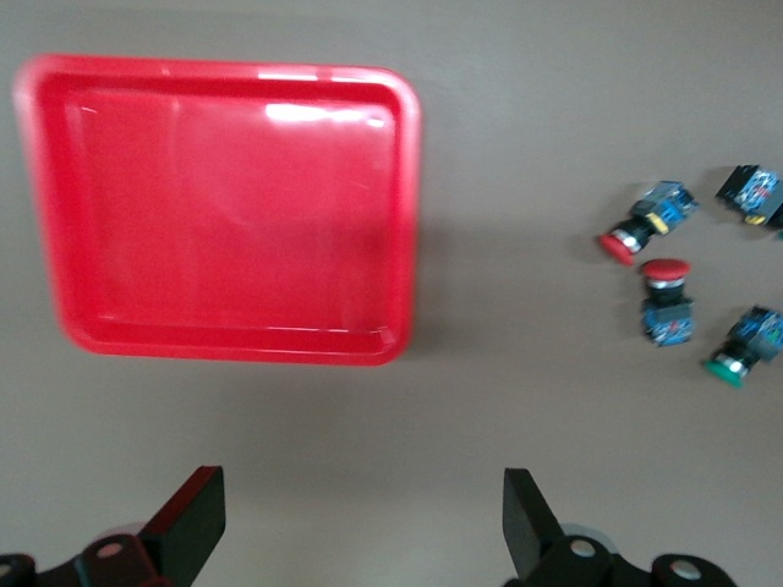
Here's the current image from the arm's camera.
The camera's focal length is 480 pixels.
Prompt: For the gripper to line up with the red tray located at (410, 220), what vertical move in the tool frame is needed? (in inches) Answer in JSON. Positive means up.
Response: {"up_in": 4.3}

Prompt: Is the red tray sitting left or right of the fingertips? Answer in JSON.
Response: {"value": "right"}

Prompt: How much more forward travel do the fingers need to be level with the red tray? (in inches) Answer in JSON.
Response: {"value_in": 10.5}

